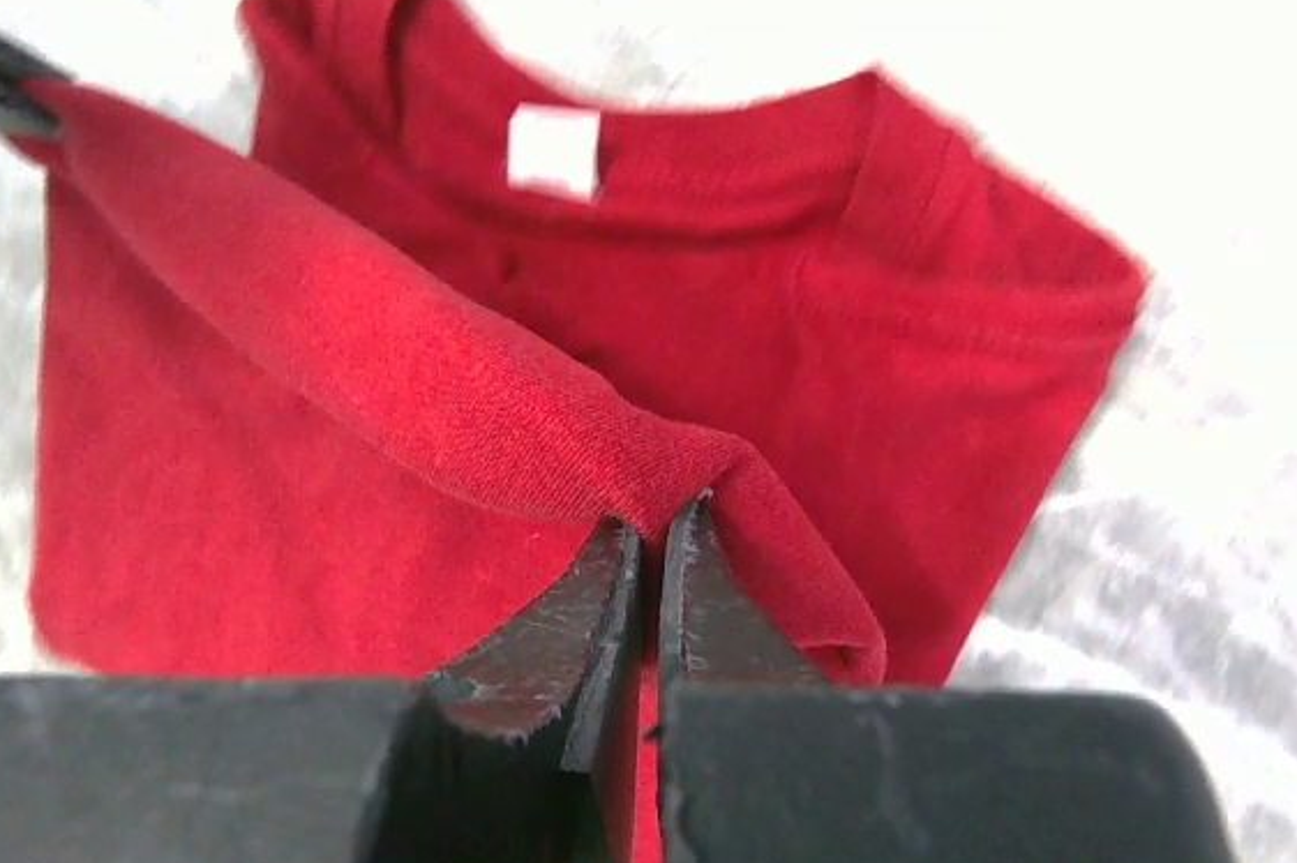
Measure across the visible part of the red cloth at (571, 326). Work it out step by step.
Actual size: about 28.2 cm
Opposite edges: (45, 321), (1125, 332)
Size in the image = sqrt((1125 - 45)^2 + (332 - 321)^2) = 1080 px
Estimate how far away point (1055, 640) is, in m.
0.232
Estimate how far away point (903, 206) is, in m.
0.222
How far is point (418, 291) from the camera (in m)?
0.162
